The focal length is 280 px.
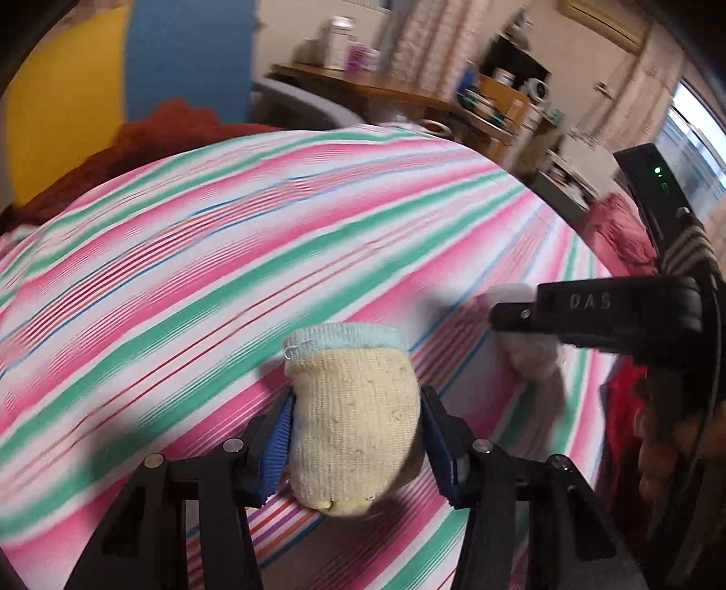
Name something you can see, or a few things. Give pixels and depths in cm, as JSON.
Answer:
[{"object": "yellow sock", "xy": [351, 422], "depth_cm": 8.7}]

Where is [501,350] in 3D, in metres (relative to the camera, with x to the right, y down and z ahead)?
(0.103, 0.023, 0.179)

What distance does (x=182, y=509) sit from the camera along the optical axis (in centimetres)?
5.5

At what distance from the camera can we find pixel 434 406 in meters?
0.097

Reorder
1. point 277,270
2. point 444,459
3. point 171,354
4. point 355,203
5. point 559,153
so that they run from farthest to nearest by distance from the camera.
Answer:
point 559,153, point 355,203, point 277,270, point 171,354, point 444,459

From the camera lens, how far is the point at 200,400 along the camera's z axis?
11.6 cm

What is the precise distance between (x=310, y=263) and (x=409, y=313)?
73 millimetres

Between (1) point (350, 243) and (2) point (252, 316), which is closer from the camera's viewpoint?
(2) point (252, 316)

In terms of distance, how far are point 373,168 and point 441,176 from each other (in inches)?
4.01

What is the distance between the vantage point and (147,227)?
16.3 centimetres

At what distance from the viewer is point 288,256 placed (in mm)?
179

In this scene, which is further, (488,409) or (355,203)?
(355,203)

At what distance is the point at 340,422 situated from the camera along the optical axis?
8.8cm

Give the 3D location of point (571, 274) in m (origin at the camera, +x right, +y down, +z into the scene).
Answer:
(0.282, -0.056, 0.283)

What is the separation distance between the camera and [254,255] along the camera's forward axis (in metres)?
0.173

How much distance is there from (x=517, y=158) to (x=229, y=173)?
2.360 m

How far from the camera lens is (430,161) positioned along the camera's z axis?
340 mm

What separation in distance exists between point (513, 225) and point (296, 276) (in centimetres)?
28.4
